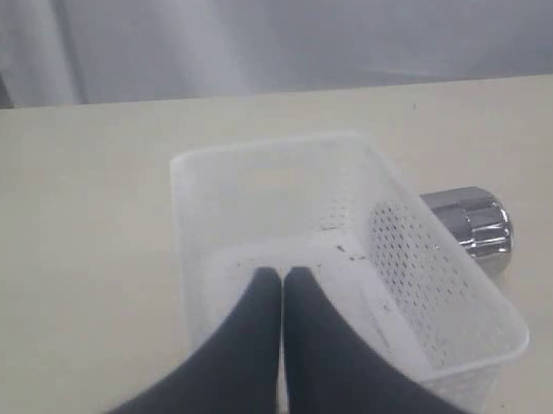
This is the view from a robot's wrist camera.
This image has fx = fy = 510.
pixel (x=446, y=308) depth estimate ... 31 centimeters
the basket near (x=268, y=170) depth estimate ... 38 centimeters
pixel (x=516, y=149) depth estimate ... 53 centimeters
